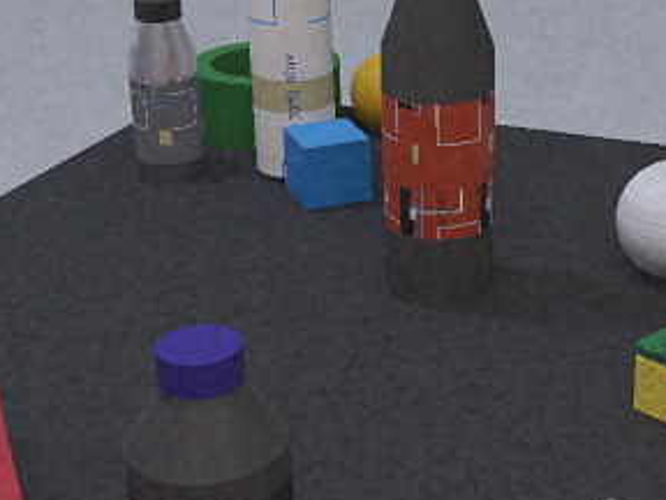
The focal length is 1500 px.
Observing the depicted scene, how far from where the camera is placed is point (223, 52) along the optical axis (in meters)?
1.098

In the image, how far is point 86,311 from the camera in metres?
0.824

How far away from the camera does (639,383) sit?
27.16 inches

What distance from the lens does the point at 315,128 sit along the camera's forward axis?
952mm
